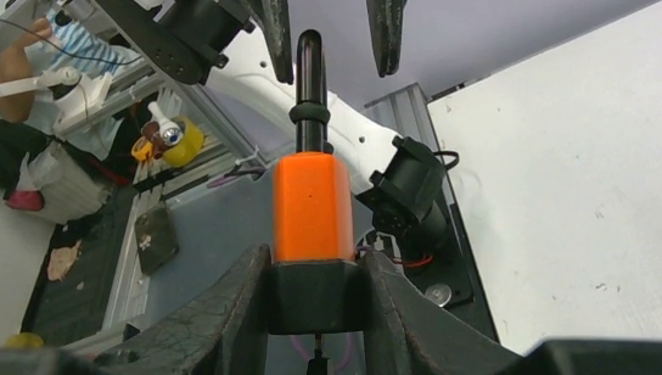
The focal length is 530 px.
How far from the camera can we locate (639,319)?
0.480 meters

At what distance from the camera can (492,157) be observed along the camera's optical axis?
0.679 metres

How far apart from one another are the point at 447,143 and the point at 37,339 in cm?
225.9

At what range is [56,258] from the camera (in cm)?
263.8

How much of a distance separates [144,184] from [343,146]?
2.171 ft

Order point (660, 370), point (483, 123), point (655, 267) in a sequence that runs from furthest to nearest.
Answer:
1. point (483, 123)
2. point (655, 267)
3. point (660, 370)

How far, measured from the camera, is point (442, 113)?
77.1 cm

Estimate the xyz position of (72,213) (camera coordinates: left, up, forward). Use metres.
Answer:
(1.320, -0.133, 2.675)

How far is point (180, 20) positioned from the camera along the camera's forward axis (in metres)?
0.482

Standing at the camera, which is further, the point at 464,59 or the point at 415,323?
the point at 464,59

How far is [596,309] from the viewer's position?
1.654 ft

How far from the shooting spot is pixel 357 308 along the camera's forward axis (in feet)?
0.398

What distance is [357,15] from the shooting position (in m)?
0.744

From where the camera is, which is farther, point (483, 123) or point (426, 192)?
point (483, 123)

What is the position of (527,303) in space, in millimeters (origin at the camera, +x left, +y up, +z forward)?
(-202, -119, 540)

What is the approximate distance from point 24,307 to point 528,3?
8.416 ft

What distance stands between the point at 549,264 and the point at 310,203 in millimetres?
498

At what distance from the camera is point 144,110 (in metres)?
1.317

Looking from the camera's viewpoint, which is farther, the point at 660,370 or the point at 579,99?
the point at 579,99

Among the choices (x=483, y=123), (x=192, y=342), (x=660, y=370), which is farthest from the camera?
(x=483, y=123)

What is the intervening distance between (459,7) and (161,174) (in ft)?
2.098

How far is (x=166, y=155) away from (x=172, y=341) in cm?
98.3

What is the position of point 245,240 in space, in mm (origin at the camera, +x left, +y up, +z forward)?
(131, -81, 806)
